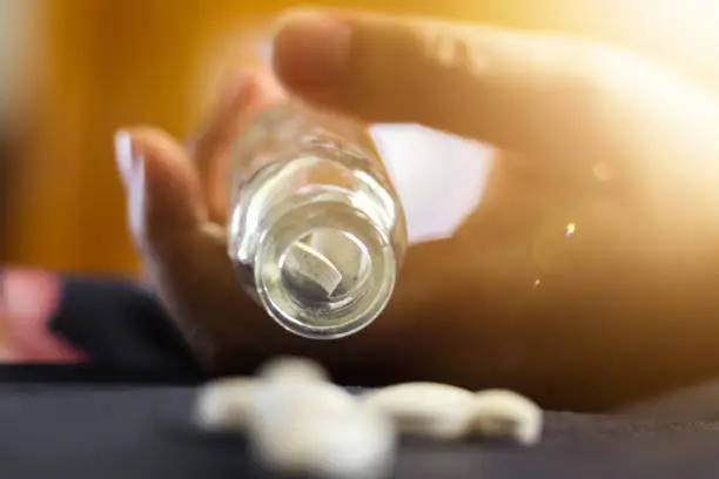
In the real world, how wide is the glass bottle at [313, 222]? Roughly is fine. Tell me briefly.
Measured across, the glass bottle at [313, 222] comes to 23 millimetres.
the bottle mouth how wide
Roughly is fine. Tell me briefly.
Edge to edge, the bottle mouth spans 19 millimetres.
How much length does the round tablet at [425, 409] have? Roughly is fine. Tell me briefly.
The length of the round tablet at [425, 409] is about 15 millimetres.
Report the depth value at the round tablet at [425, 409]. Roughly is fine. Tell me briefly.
The round tablet at [425, 409] sits 190 millimetres from the camera.
